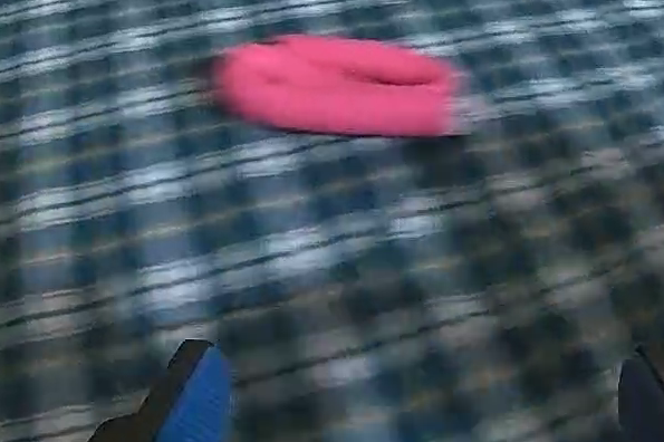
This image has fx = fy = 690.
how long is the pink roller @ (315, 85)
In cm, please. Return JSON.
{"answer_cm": 8.1}
